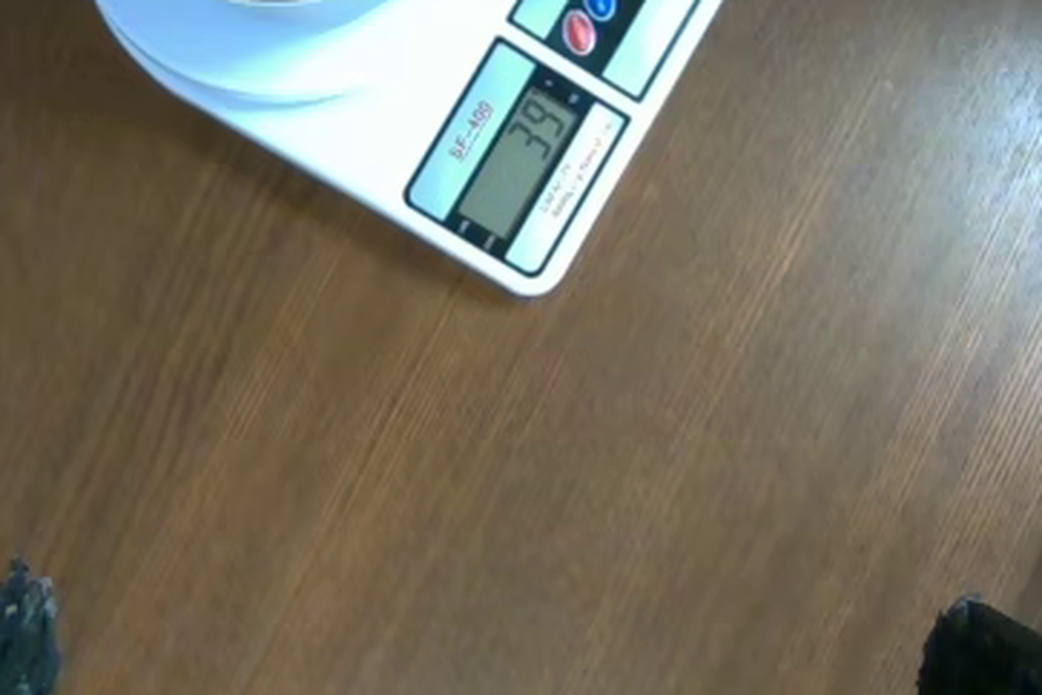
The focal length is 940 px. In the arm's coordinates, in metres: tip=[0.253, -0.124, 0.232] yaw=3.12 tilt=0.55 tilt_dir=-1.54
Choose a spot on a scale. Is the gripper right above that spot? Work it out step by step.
Scale: at (460, 107)
Where the gripper would land: (520, 468)
Error right in the image: about -0.022 m
Error up in the image: about 0.126 m
Image right, in the arm's axes = (cos(yaw), sin(yaw)) = (cos(3.12), sin(3.12)) = (-1.000, 0.022)
Image up, in the arm's axes = (-sin(yaw), cos(yaw)) = (-0.022, -1.000)
Move = error right * image right + error up * image up = -0.022 * (-1.000, 0.022) + 0.126 * (-0.022, -1.000) = (0.019, -0.126) m
Goal = tip + move = (0.253, -0.124) + (0.019, -0.126) = (0.272, -0.250) m
Length of the move = sqrt(0.019^2 + (-0.126)^2) = 0.127 m
Lined up (within 0.02 m)? 0.127 >= 0.02, so no
